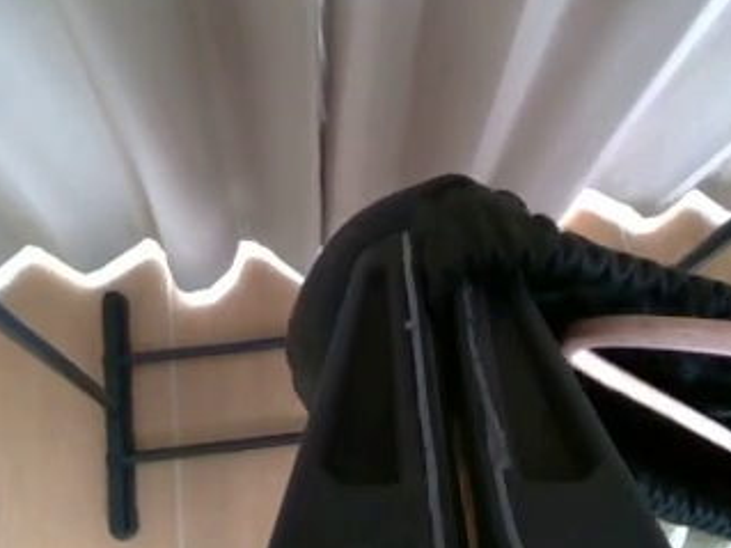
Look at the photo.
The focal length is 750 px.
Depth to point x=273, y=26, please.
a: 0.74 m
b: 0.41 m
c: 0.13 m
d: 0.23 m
a
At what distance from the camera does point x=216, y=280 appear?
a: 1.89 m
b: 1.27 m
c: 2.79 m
b
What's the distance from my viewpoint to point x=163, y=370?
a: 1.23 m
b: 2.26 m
a
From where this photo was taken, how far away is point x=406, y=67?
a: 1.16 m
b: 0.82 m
b
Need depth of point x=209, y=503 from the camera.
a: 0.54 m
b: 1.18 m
b
